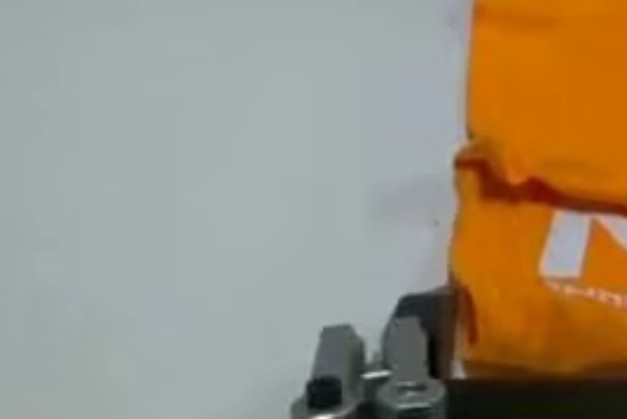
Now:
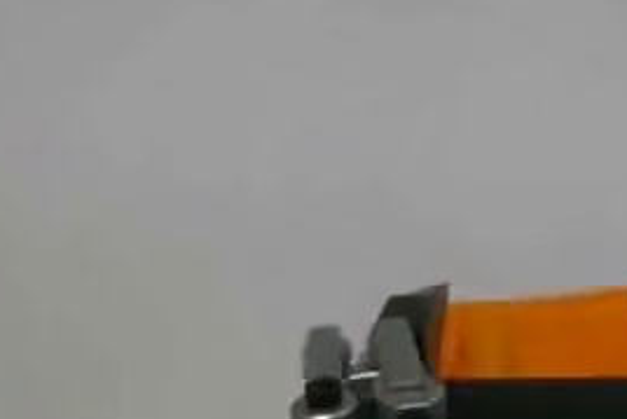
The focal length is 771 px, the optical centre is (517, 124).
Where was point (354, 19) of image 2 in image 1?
[440, 4]
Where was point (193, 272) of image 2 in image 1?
[243, 187]
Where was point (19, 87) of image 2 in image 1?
[111, 21]
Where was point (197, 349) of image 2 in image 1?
[234, 253]
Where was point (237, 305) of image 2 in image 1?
[282, 221]
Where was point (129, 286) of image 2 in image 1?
[178, 191]
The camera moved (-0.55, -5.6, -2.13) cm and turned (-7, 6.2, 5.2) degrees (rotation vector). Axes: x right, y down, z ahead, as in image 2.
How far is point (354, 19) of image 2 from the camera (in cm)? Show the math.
Match in image 1: (440, 4)
Lens distortion: small
Corrected for the turn = (440, 4) rotated by (7, -6.2, -5.2) degrees = (336, -86)
Disparity in y = -86 - 19 = -105 px
Pixels from centre = -86 - 124 = -210 px
Depth = (focal length * move down - pixels from centre * move ahead) / disparity = (771 * (-5.6) - (-210) * (-2.13)) / (-105) = (-4317.6 - 447.3) / (-105) = -4764.9 / (-105) = 45.4 cm
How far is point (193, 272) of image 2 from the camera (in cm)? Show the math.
Match in image 1: (243, 187)
Lens distortion: small
Corrected for the turn = (243, 187) rotated by (7, -6.2, -5.2) degrees = (149, 123)
Disparity in y = 123 - 272 = -149 px
Pixels from centre = 123 - 124 = -1 px
Depth = (focal length * move down - pixels from centre * move ahead) / disparity = (771 * (-5.6) - (-1) * (-2.13)) / (-149) = (-4317.6 - 2.13) / (-149) = -4319.73 / (-149) = 29.0 cm
